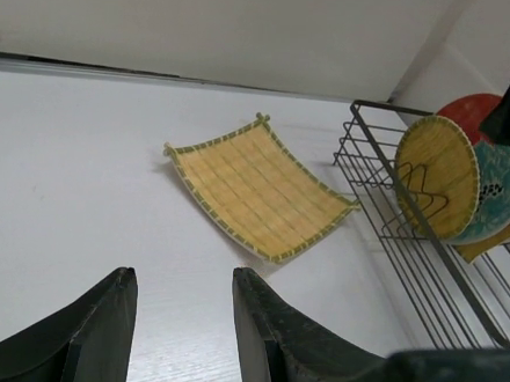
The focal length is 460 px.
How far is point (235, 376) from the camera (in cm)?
45.6
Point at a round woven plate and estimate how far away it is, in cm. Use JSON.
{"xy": [435, 155], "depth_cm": 65.7}
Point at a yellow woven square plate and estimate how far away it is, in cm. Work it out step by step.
Location: (241, 175)
Opposite edges: (212, 140), (316, 242)
Apparent size = sqrt((316 - 212)**2 + (242 - 140)**2) = 146 px
True size ~ 21.1 cm
Distance from the camera = focal length * true size / apparent size = 460 * 21.1 / 146 = 66.5 cm
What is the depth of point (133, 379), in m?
0.42
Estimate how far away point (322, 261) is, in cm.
60.1
